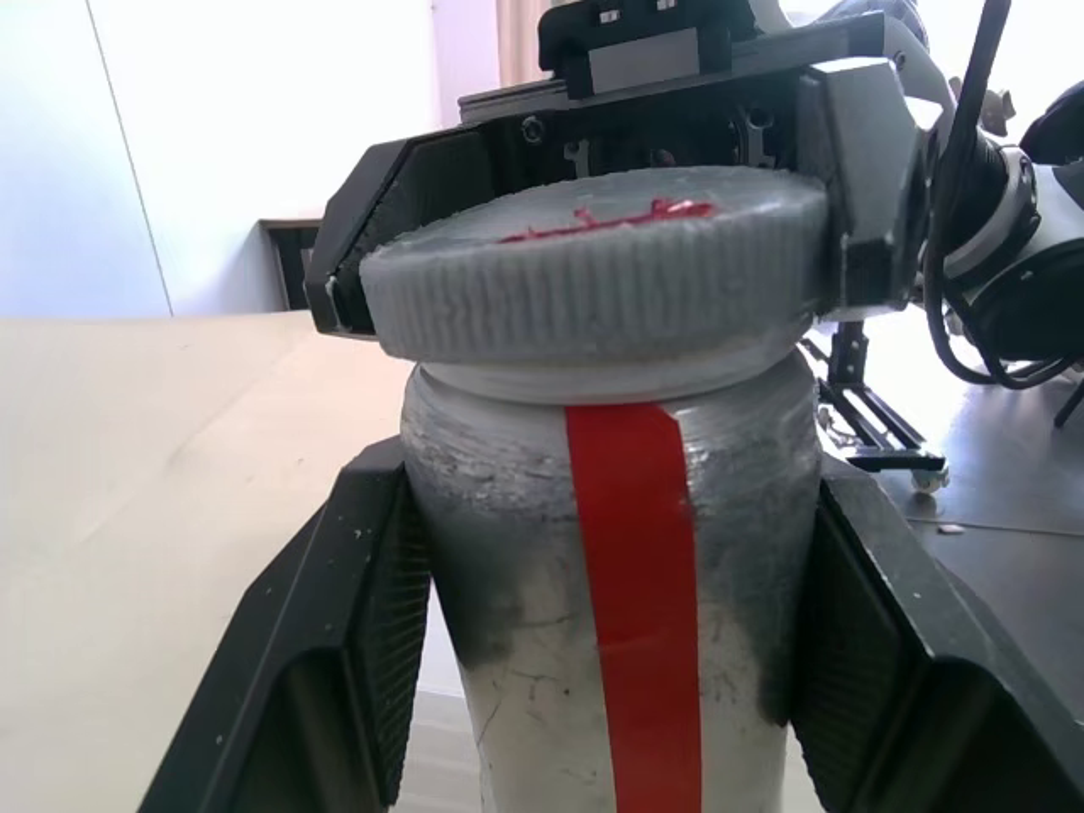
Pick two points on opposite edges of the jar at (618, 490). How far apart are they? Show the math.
Physical size ≈ 4.3 cm
Opposite edges: (412, 490), (817, 490)
Size in the image = 817 - 412 = 405 px
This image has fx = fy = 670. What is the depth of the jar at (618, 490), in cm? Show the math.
Depth = focal length × physical size / size in the image = 670 × 4.3 / 405 = 7.1 cm
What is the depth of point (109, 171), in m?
0.814
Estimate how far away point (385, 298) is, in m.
0.064
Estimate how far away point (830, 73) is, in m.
0.076
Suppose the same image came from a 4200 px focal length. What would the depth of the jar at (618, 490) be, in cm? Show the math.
Depth = focal length × physical size / size in the image = 4200 × 4.3 / 405 = 44.6 cm
